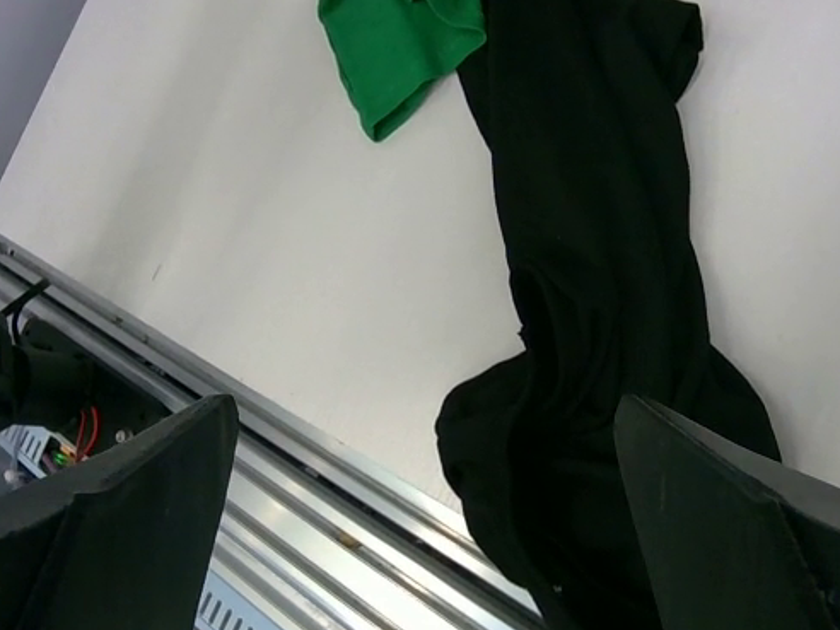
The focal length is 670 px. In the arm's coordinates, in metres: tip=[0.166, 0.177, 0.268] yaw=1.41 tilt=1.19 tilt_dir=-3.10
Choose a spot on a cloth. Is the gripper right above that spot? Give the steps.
Cloth: at (579, 77)
Going straight down, the gripper lands at: (633, 469)
Error right in the image ≈ -0.006 m
Error up in the image ≈ 0.235 m
Image right, in the arm's axes = (cos(yaw), sin(yaw)) = (cos(1.41), sin(1.41)) = (0.160, 0.987)
Image up, in the arm's axes = (-sin(yaw), cos(yaw)) = (-0.987, 0.160)
Move = error right × image right + error up × image up = -0.006 × (0.160, 0.987) + 0.235 × (-0.987, 0.160) = (-0.233, 0.032) m
Target = tip + move = (0.166, 0.177) + (-0.233, 0.032) = (-0.067, 0.209) m
Length of the move = √((-0.233)² + 0.032²) = 0.235 m
Lined up (within 0.02 m)? 0.235 ≥ 0.02, so no
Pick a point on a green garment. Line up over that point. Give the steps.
Green garment: at (400, 5)
Going straight down, the gripper lands at: (633, 469)
Error right in the image ≈ -0.125 m
Error up in the image ≈ 0.324 m
Image right, in the arm's axes = (cos(yaw), sin(yaw)) = (cos(1.41), sin(1.41)) = (0.160, 0.987)
Image up, in the arm's axes = (-sin(yaw), cos(yaw)) = (-0.987, 0.160)
Move = error right × image right + error up × image up = -0.125 × (0.160, 0.987) + 0.324 × (-0.987, 0.160) = (-0.340, -0.072) m
Target = tip + move = (0.166, 0.177) + (-0.340, -0.072) = (-0.174, 0.105) m
Length of the move = √((-0.340)² + (-0.072)²) = 0.348 m
Lined up before the move (within 0.02 m)? 0.348 ≥ 0.02, so no
